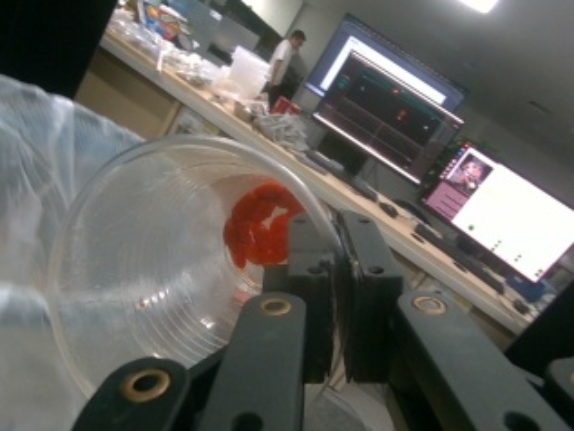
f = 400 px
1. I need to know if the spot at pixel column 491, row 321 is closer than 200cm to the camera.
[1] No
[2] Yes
[2] Yes
